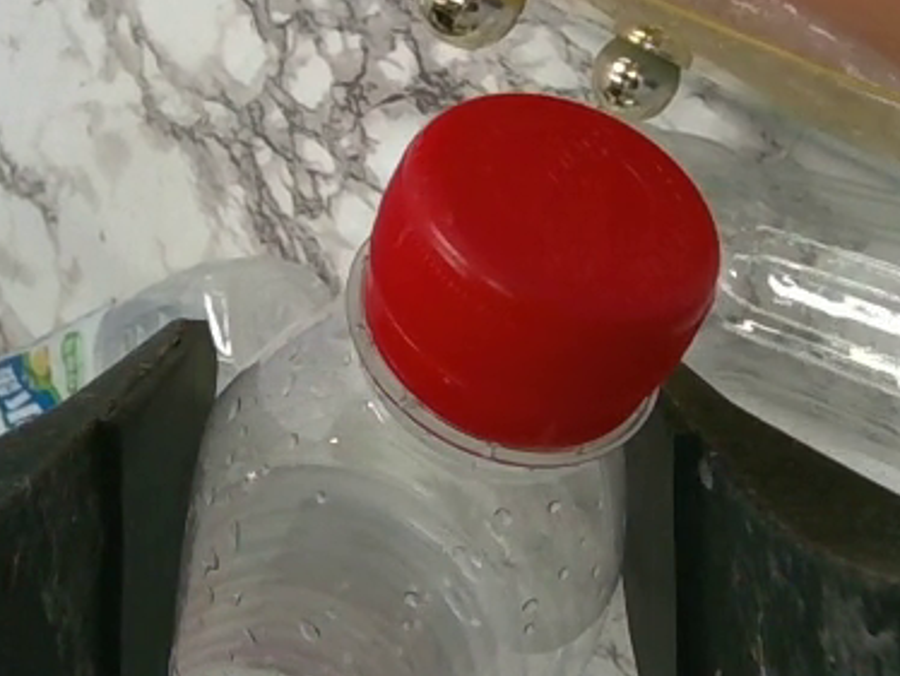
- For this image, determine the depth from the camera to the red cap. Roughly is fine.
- 10 centimetres
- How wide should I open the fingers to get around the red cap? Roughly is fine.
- 3 centimetres
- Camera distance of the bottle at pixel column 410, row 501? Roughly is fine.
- 12 centimetres
